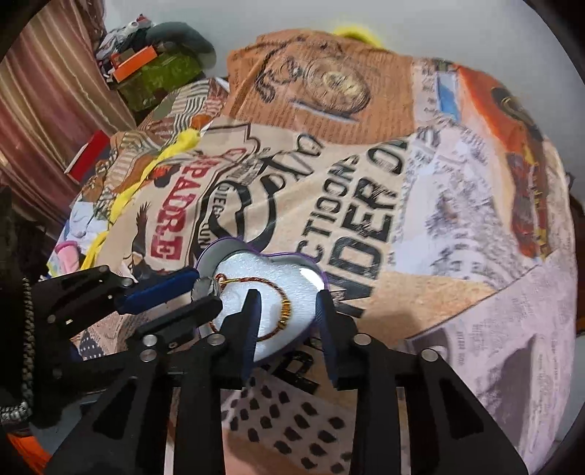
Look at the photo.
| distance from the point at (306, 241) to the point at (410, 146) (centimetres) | 16.0 |
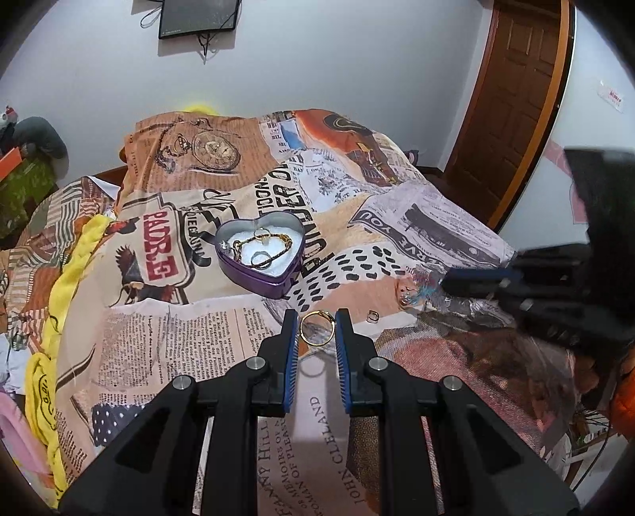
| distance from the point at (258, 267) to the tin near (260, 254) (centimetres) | 1.9 |
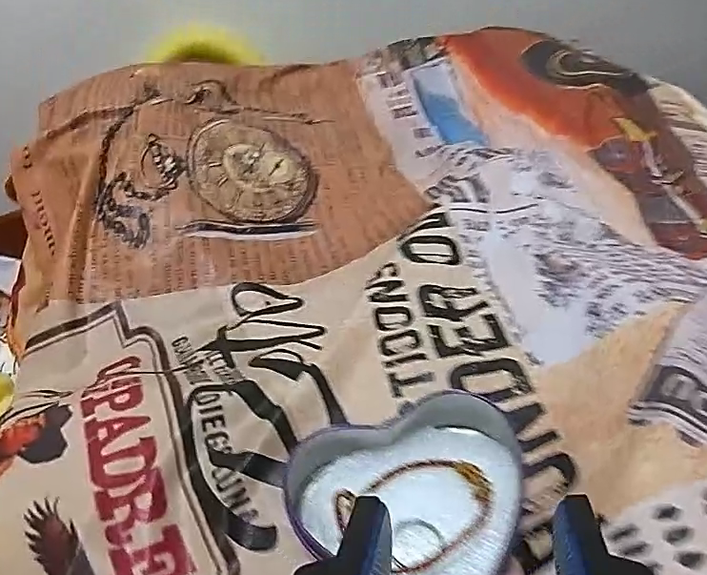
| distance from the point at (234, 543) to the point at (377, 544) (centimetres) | 16.8 |
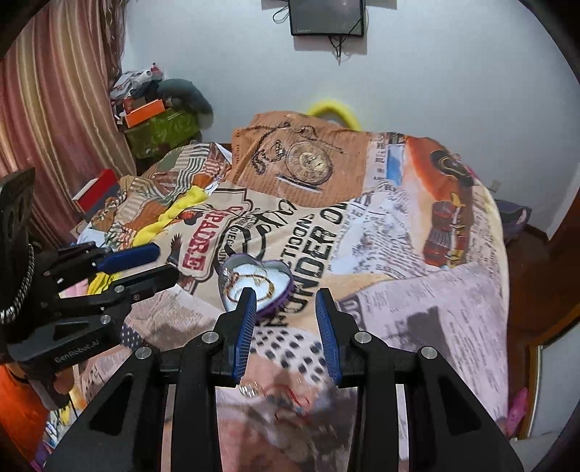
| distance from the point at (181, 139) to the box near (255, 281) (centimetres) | 155.4 |
